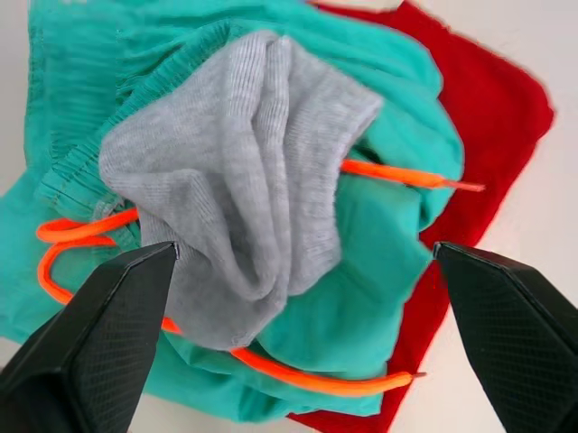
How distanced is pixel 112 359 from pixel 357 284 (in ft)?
0.242

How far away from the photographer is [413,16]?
7.79 inches

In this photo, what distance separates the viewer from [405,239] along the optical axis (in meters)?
0.113

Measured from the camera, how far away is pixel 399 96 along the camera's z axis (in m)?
0.132

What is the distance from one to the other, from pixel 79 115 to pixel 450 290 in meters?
0.173

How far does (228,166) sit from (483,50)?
171mm

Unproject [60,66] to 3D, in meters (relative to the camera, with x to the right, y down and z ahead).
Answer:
(-0.107, -0.069, 0.164)

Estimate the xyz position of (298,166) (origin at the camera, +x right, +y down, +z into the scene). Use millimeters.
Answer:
(3, -14, 108)

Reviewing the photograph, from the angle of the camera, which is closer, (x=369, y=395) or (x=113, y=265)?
(x=113, y=265)

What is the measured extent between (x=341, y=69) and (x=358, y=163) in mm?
47

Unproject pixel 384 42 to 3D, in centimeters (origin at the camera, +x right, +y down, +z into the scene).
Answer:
(4.3, -7.7, 16.0)

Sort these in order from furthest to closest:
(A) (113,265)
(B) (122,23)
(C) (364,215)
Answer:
(B) (122,23)
(C) (364,215)
(A) (113,265)

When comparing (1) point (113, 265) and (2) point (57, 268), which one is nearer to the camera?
(1) point (113, 265)

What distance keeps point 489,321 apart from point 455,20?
189 millimetres

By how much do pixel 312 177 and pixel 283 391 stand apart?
0.076m

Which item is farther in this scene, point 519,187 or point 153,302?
point 519,187

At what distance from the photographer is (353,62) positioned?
0.145 meters

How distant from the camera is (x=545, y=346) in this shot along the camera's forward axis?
6.2cm

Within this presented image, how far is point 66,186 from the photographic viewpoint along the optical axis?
14.8 cm

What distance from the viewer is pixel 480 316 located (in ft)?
0.269

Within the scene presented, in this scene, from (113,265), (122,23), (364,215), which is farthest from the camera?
(122,23)

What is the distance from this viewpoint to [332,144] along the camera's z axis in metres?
0.109

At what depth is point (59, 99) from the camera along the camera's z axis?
16.5 cm
